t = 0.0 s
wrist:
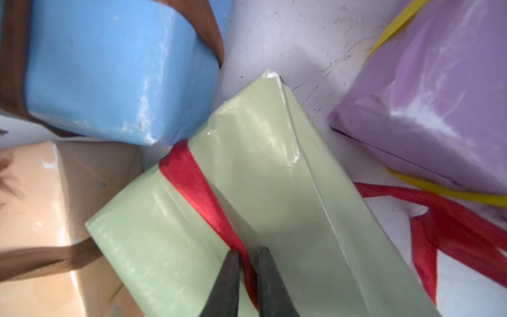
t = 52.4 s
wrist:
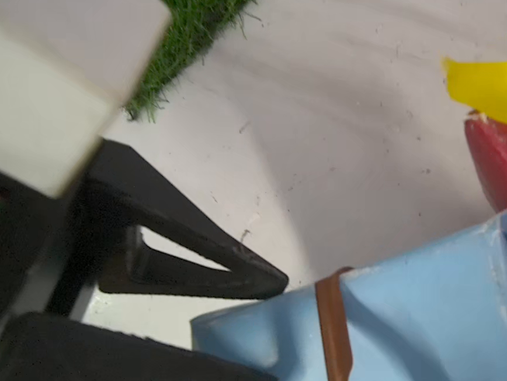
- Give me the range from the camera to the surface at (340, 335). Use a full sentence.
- The depth of the surface at (340, 335) is 13.0 cm.
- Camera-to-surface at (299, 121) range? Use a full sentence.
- Seen from the camera, the surface at (299, 121) lies at a depth of 26.9 cm.
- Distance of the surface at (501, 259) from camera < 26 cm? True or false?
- true
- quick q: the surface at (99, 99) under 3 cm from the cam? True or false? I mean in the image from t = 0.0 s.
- false
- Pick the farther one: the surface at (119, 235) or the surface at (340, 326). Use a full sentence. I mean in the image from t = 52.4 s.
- Measured from the camera, the farther of the surface at (119, 235) and the surface at (340, 326) is the surface at (119, 235).
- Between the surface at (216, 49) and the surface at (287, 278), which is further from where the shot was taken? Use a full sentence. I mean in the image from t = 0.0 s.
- Looking at the surface at (287, 278) and the surface at (216, 49), the one further back is the surface at (216, 49).
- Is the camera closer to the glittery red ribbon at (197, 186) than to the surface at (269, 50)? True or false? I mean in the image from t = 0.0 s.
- true
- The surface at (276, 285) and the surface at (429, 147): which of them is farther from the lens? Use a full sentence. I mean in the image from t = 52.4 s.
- Comparing how far the surface at (276, 285) and the surface at (429, 147) are from the camera, the farther is the surface at (429, 147).
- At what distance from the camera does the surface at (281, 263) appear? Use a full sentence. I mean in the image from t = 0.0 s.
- The distance from the camera to the surface at (281, 263) is 8.7 cm.
